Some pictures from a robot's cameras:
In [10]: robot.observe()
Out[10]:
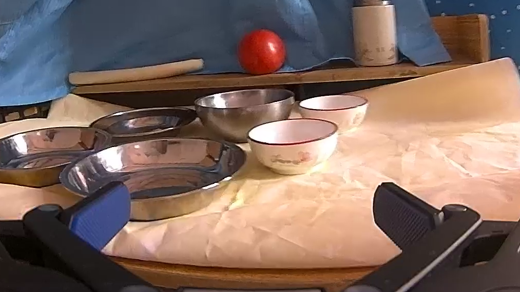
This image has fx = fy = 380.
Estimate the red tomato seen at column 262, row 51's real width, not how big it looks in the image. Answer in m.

0.072 metres

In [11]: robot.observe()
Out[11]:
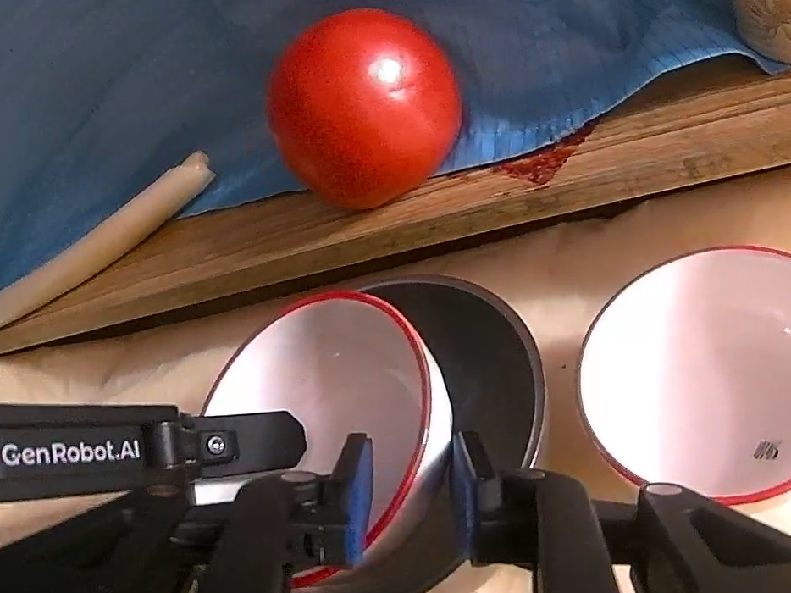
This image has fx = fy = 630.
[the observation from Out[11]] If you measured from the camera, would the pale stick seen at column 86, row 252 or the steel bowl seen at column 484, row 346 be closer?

the steel bowl

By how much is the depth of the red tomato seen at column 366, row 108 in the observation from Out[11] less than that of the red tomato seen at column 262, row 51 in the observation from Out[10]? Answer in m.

0.359 metres

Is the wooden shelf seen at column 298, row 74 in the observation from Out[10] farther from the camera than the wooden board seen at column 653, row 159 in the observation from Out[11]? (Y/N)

Y

